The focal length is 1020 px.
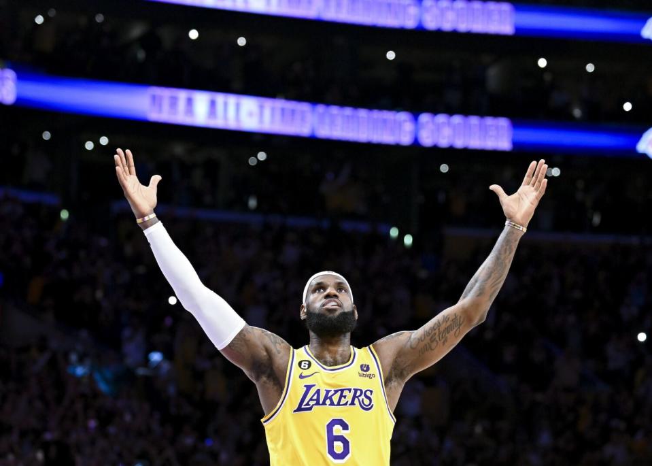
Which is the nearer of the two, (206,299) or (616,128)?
(206,299)

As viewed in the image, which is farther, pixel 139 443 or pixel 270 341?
pixel 139 443

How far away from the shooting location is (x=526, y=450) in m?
17.6

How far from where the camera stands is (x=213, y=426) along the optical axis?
15.8 m

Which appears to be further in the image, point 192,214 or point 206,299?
point 192,214

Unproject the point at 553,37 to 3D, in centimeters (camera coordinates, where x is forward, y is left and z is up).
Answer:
(2631, -585, 503)

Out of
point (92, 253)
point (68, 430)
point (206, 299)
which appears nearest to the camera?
point (206, 299)

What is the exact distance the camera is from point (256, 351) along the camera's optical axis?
538 cm

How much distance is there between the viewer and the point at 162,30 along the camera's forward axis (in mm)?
28938

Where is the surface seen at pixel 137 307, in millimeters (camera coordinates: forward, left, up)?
(17906, 3304, -1312)

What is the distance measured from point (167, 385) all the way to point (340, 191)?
9.00 metres

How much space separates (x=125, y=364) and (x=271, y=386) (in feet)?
39.4

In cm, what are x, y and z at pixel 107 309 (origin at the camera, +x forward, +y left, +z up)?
(1805, 386, -135)

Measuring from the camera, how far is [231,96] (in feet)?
74.4

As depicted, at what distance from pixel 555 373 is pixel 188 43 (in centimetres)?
1453

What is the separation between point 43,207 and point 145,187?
48.6 feet

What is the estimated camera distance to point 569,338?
68.8 feet

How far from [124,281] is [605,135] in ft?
44.6

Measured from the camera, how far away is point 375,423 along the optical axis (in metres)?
5.21

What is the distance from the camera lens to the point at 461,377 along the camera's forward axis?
2020 cm

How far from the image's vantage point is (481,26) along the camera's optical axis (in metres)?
25.3

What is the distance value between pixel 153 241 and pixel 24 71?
16469mm

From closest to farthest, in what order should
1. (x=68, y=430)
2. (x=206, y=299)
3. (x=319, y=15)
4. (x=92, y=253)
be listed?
(x=206, y=299), (x=68, y=430), (x=92, y=253), (x=319, y=15)
